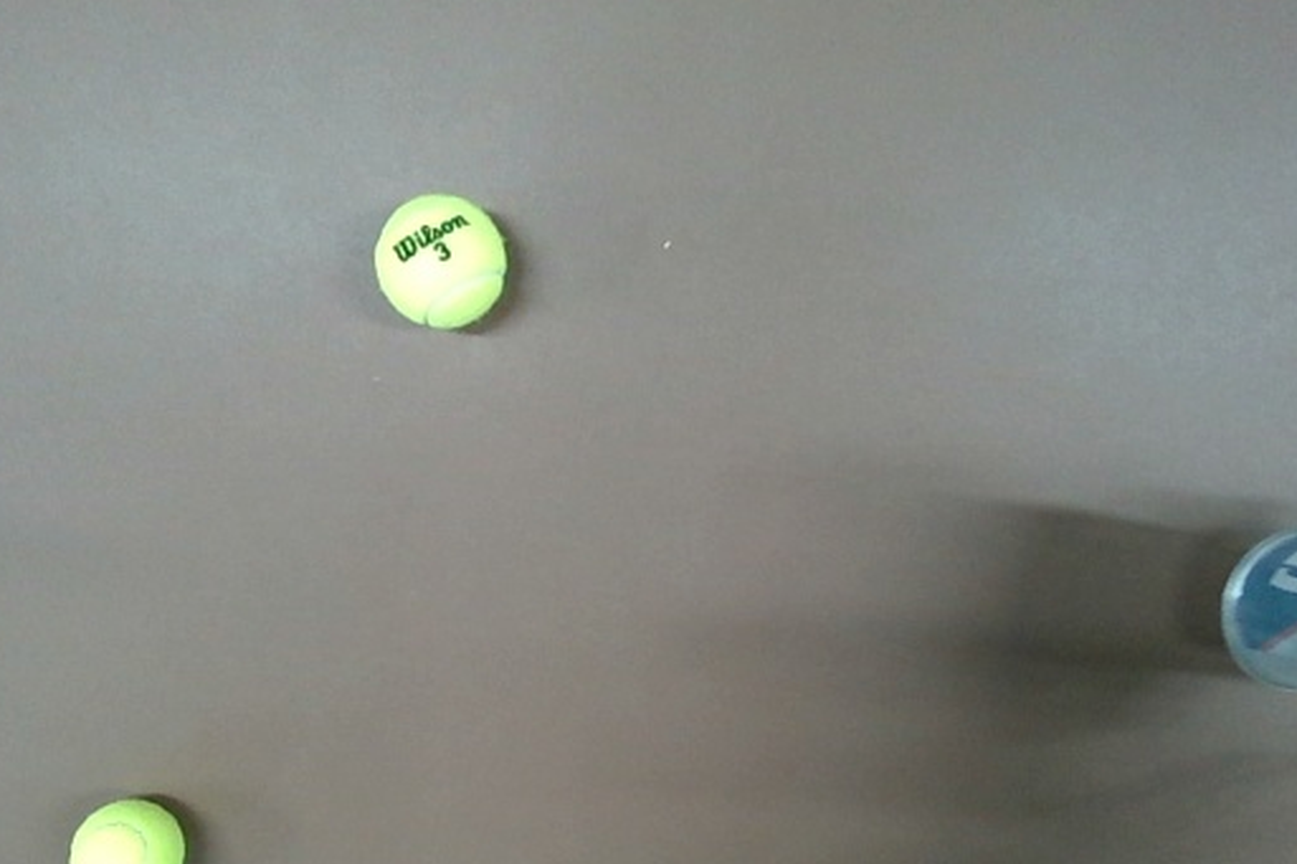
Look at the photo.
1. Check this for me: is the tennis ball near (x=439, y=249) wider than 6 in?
Nope
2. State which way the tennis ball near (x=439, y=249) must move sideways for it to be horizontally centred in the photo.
Right
